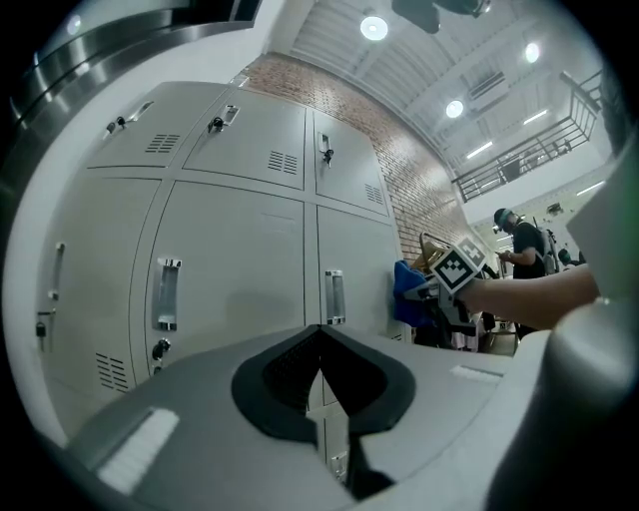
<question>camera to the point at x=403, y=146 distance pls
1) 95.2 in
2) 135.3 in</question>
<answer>1)</answer>
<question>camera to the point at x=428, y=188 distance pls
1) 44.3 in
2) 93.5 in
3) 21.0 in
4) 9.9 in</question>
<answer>2)</answer>
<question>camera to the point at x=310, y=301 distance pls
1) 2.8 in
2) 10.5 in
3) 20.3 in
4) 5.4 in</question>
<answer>2)</answer>
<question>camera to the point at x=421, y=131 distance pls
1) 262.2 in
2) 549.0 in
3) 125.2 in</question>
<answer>3)</answer>
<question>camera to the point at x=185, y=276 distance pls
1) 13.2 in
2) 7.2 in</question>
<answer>2)</answer>
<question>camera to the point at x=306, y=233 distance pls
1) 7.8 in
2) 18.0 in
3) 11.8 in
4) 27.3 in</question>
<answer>3)</answer>
